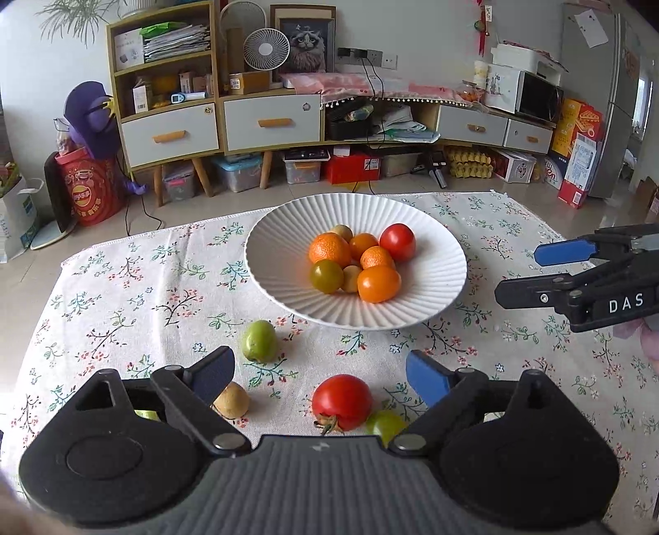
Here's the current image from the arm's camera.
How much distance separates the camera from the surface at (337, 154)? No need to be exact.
46 inches.

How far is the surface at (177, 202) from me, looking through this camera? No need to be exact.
44 inches.

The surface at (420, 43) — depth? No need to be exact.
44 inches.

